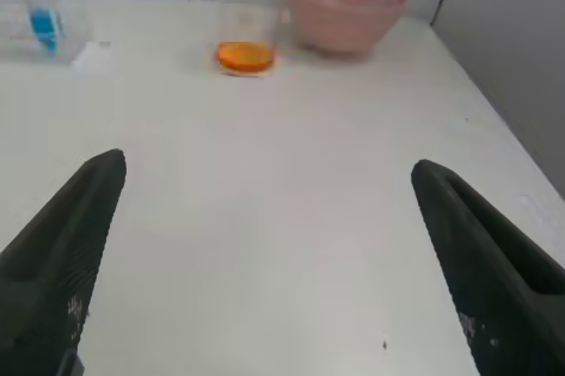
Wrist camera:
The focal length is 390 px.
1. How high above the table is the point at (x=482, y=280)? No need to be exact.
150 mm
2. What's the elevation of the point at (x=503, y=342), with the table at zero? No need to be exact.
148 mm
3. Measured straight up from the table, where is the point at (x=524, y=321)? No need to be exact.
156 mm
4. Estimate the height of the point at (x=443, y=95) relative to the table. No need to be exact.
0 mm
